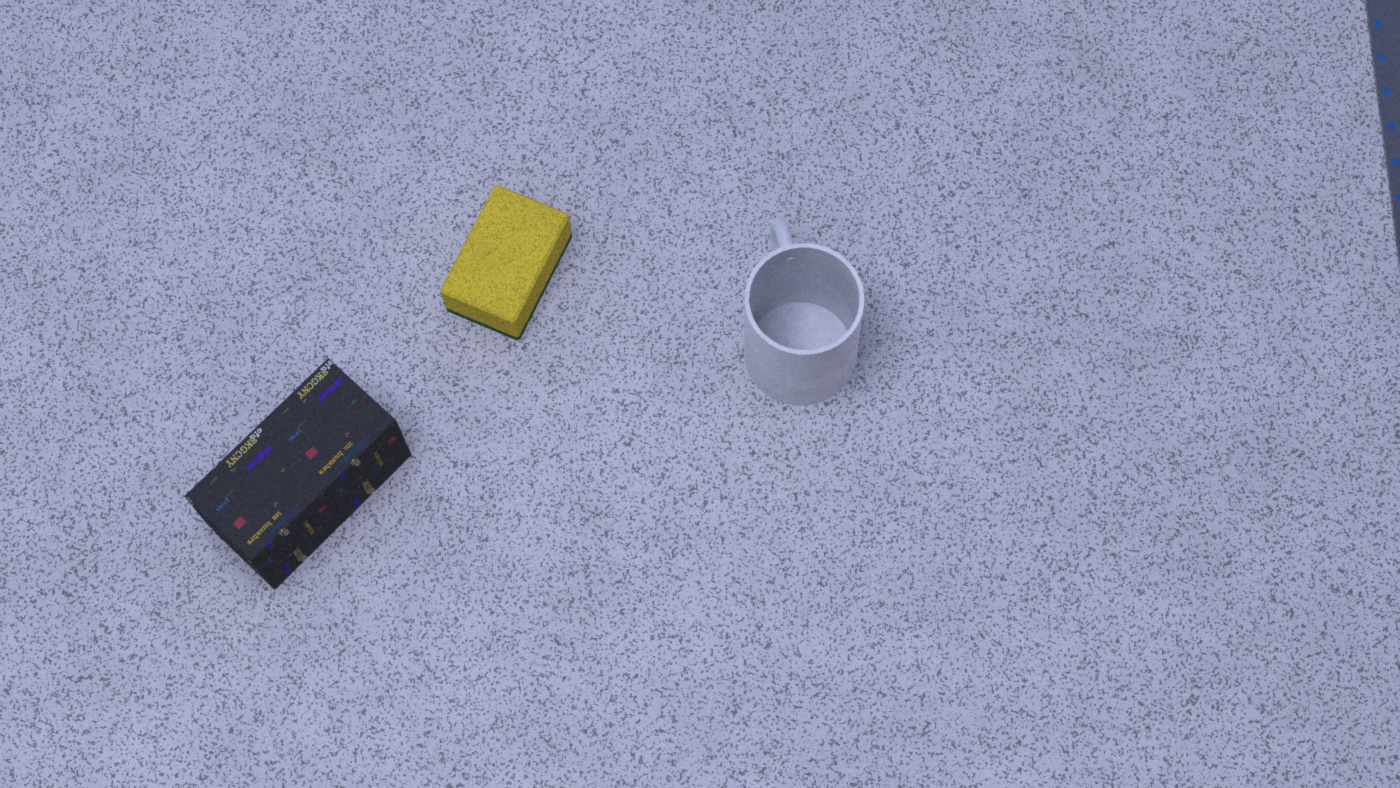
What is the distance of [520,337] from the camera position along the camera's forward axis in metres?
1.545

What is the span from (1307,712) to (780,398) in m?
0.403

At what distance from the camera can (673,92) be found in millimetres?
1609

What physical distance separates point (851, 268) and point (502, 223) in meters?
0.251

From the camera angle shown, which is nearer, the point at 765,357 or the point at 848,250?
the point at 765,357

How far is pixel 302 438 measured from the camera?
1.446 m

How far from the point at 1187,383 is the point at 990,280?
15.2cm

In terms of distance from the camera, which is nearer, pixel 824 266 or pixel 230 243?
pixel 824 266

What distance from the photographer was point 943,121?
159.8 centimetres

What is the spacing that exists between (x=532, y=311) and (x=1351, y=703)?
1.991 feet

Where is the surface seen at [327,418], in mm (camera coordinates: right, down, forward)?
(-242, 16, 1450)

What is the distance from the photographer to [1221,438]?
151.6 centimetres

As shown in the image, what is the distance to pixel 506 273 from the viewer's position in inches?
59.99

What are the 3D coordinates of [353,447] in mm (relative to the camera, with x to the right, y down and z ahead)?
(-224, 35, 1443)

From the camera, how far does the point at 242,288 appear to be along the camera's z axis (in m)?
1.564

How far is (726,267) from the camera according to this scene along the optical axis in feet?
5.129
